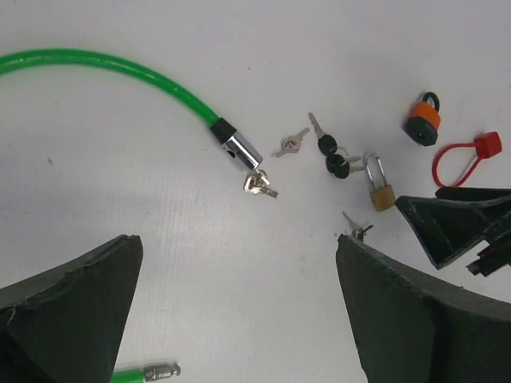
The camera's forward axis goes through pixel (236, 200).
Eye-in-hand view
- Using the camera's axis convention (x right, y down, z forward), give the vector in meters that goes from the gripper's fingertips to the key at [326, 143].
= (0.103, -0.083, 0.233)
